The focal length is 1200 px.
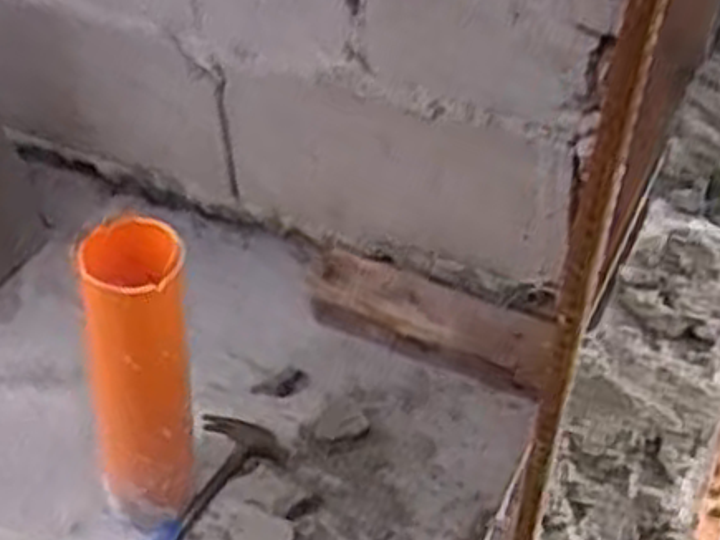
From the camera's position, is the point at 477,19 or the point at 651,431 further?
the point at 477,19

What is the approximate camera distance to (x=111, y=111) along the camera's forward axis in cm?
140.8

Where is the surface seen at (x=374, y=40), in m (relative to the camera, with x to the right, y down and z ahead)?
(0.015, -0.219, 1.157)

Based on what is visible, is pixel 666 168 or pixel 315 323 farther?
pixel 315 323

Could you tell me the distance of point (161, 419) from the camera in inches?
41.75

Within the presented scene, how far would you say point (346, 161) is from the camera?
4.221ft

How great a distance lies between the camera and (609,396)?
0.679m

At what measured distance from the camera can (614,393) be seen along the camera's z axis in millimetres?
681

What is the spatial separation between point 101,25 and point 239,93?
0.172m

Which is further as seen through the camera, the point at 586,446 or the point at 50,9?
the point at 50,9

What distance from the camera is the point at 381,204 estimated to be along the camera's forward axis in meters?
1.311

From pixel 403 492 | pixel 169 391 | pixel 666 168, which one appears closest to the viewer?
pixel 666 168

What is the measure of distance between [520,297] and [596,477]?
0.673m

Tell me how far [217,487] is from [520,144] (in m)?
0.450

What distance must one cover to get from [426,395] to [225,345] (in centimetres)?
22.8

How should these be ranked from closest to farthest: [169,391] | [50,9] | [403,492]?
[169,391] → [403,492] → [50,9]

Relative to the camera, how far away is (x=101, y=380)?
104.7 centimetres

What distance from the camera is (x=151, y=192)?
4.837 ft

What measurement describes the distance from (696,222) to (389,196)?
0.519m

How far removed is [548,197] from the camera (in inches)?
47.10

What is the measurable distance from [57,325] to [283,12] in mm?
437

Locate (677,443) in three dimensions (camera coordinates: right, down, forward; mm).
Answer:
(177, 96, 660)

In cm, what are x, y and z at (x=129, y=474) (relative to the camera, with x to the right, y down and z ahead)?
(-20.6, 18.3, 109.5)
